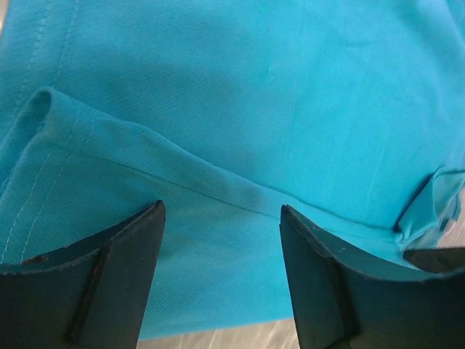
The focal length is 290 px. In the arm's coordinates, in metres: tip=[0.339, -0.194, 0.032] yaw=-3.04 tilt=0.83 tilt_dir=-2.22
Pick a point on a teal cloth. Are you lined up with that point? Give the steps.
Teal cloth: pixel (228, 110)
Spot straight below the gripper: (202, 199)
Gap right in the picture ≈ 0.019 m
Gap up in the picture ≈ 0.048 m
Picture right, in the arm's axes = (cos(yaw), sin(yaw)) = (cos(-3.04), sin(-3.04)) = (-0.995, -0.101)
Picture up, in the arm's axes = (-sin(yaw), cos(yaw)) = (0.101, -0.995)
Move = gap right · picture right + gap up · picture up = 0.019 · (-0.995, -0.101) + 0.048 · (0.101, -0.995) = (-0.014, -0.050) m
Goal = tip + move = (0.339, -0.194) + (-0.014, -0.050) = (0.325, -0.244) m
Length of the move = √((-0.014)² + (-0.050)²) = 0.052 m
Lined up (within 0.02 m)? 0.052 ≥ 0.02, so no
